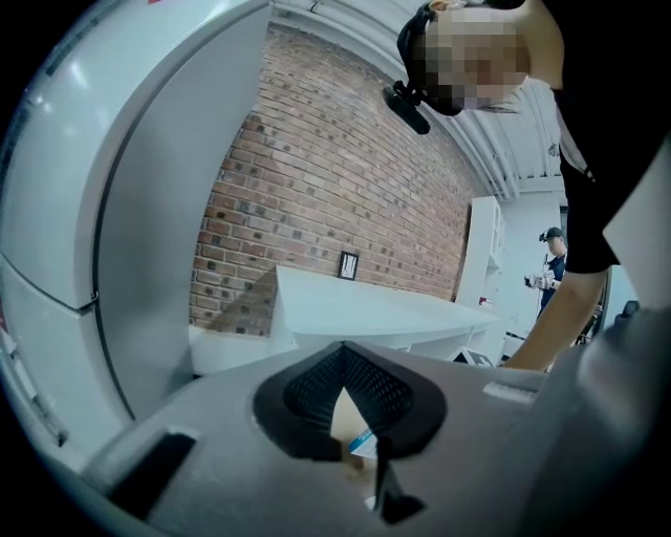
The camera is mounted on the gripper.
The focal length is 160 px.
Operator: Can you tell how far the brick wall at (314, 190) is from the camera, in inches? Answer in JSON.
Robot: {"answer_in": 30}
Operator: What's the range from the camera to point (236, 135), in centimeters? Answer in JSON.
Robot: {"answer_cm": 55}
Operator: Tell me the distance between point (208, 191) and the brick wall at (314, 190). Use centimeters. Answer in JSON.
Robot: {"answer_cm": 49}
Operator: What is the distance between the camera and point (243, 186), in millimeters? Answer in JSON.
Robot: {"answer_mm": 618}
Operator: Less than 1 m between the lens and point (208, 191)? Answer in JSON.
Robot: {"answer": true}
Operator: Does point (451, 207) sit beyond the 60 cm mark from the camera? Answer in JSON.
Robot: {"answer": true}
